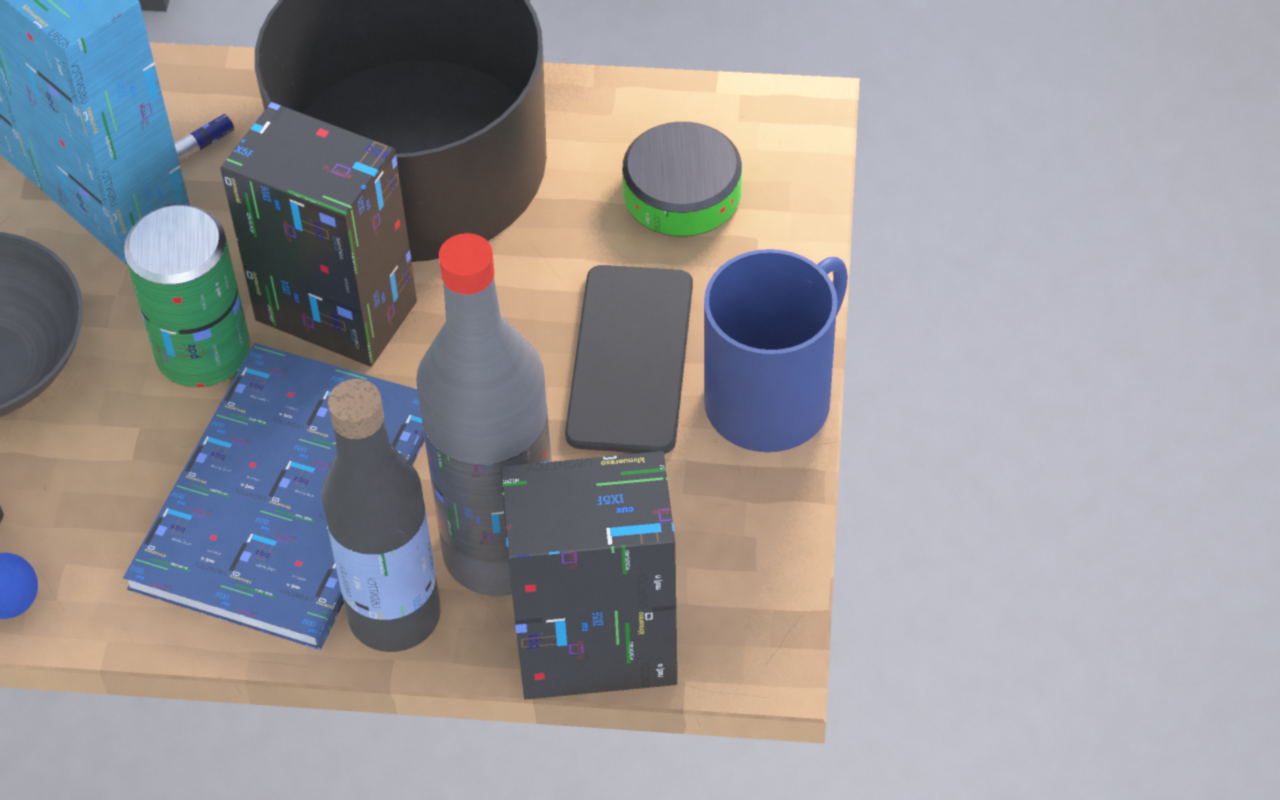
How far away does the box located at <592, 574> sit from the point where this was shot? (in feet) Number only.
Answer:
4.9
Depth of the spot at <558, 593> from the viewer? (in feet) Number only.
Answer:
4.9
Next: depth of the spot at <656, 777> minus depth of the spot at <571, 483>. (in feet) Number only.
Answer:
3.4
What is the distance between the camera and the bottle located at <478, 415>? (in feet) Number only.
Answer:
4.9
Measure the straight-line distance from the box located at <592, 574> to the spot at <416, 419>. (in feet) Number only.
Answer:
0.9
What's the range from the camera to the spot at <562, 196>? (in feet) Number only.
Answer:
6.1
What distance is the spot at <674, 489> from the camera at? (in feet) Number only.
Answer:
5.6
